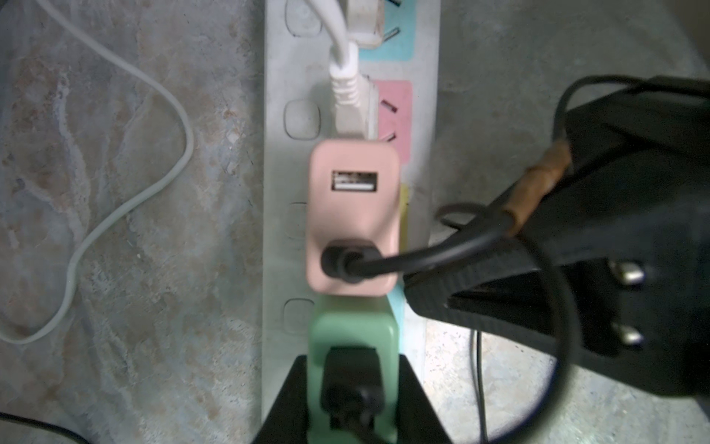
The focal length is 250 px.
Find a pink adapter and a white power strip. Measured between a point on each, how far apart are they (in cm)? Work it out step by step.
Pink adapter: pixel (353, 174), depth ≈ 6.9 cm
White power strip: pixel (297, 107), depth ≈ 11.5 cm
Difference in the image plane ≈ 4.6 cm
Depth difference = 11.5 - 6.9 = 4.6 cm
Straight-line distance = √(difference in the image plane² + depth difference²) = √(4.6² + 4.6²) = 6.5 cm
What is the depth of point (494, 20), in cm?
13.5
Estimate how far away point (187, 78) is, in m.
0.138
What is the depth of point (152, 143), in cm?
14.0
